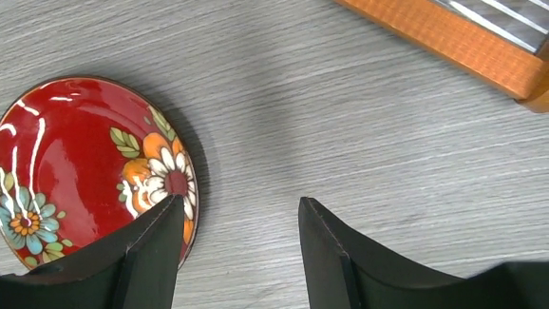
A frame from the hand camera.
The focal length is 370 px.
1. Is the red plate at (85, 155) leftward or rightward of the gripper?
left
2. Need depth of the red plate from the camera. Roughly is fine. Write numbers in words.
two hundred fifty-five millimetres
